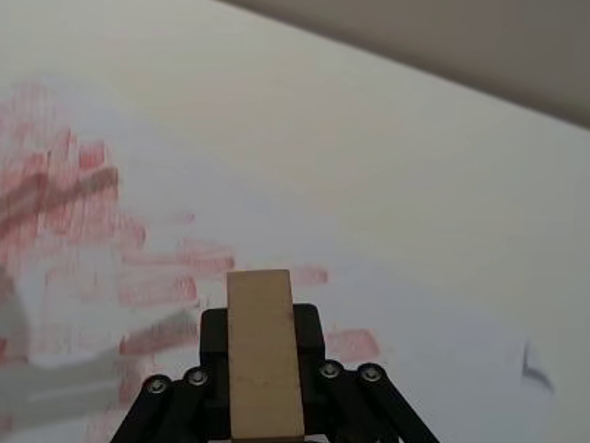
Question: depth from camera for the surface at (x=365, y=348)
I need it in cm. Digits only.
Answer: 23.7

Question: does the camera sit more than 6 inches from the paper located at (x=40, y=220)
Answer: Yes

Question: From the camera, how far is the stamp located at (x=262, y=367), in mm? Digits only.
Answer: 145

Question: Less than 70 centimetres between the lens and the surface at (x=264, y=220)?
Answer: Yes

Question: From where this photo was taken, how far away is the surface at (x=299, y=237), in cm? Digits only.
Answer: 26.4

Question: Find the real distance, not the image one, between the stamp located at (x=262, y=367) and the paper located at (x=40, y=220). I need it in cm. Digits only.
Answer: 16.4

